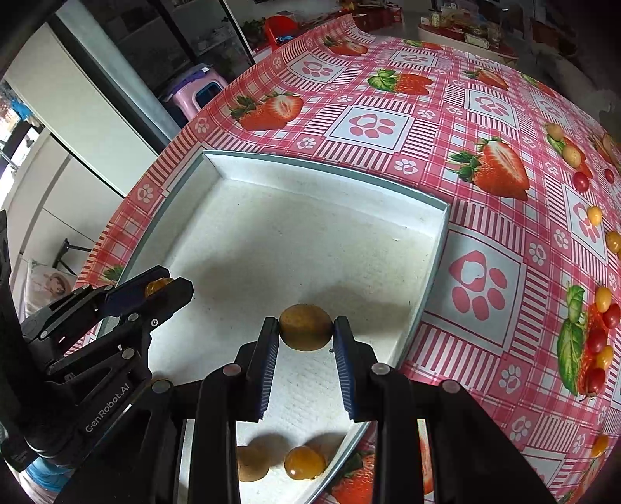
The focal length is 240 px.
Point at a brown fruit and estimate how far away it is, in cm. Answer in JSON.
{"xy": [306, 327], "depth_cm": 11.0}
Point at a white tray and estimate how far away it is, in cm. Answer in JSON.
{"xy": [430, 270], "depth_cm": 10.7}
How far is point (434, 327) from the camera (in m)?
0.122
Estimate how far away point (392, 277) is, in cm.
13.9
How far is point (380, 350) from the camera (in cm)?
12.5
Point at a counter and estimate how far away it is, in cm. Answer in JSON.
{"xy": [485, 295], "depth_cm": 11.9}
